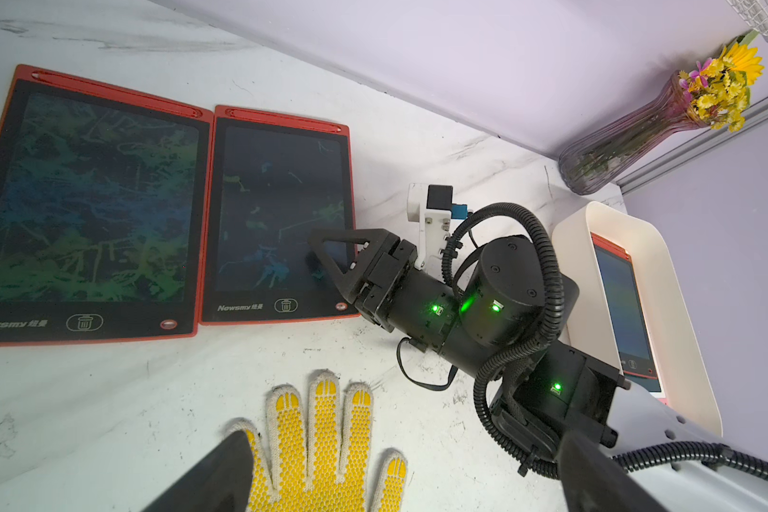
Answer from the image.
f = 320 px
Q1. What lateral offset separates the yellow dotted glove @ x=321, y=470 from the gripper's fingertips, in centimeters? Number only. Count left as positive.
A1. +8.1

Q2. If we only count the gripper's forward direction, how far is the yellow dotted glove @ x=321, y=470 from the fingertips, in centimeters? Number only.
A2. 11.6

